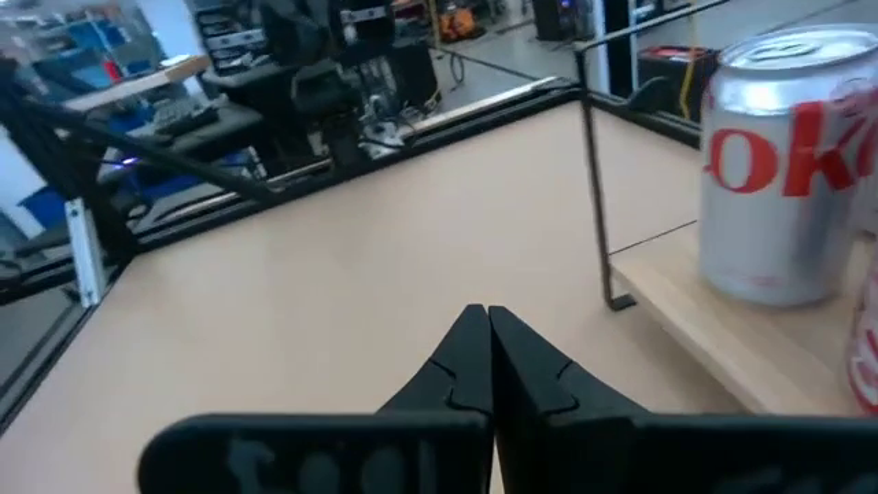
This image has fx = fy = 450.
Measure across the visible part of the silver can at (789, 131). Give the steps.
True size ≈ 12.9 cm
Endpoints: (786, 305), (792, 29)
Apparent size = √((792 − 786)² + (305 − 29)²) = 276 px
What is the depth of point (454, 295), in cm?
39.1
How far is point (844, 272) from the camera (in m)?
0.217
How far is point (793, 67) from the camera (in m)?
0.170
